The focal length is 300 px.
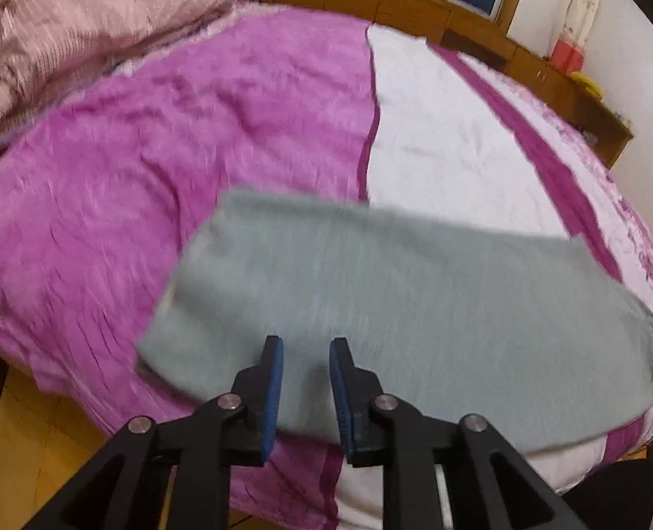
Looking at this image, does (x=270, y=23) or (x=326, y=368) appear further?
(x=270, y=23)

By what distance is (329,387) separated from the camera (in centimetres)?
13.1

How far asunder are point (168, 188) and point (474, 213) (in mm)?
260

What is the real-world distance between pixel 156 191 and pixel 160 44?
53.0 centimetres

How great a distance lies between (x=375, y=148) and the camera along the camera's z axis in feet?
0.951

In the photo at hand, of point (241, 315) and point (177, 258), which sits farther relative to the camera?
point (177, 258)

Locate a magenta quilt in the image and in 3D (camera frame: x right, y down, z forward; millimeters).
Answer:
(147, 144), at (-156, -109, 210)

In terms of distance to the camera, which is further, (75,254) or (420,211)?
(420,211)

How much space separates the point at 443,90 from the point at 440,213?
42.8 centimetres

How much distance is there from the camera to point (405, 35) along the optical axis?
1.011 m

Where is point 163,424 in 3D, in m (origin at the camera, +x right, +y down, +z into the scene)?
(-0.045, 0.045, 0.065)

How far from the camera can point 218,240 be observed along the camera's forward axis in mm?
156

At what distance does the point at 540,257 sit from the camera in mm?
231

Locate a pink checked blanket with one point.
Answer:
(42, 48)

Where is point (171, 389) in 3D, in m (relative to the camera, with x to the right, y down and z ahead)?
(-0.070, 0.058, 0.113)

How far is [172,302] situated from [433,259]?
0.164 metres

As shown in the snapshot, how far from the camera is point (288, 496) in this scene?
11.0cm

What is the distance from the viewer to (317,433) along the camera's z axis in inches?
4.63

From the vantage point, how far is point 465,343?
16.6 centimetres

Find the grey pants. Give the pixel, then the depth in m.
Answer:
[412,297], 0.172 m
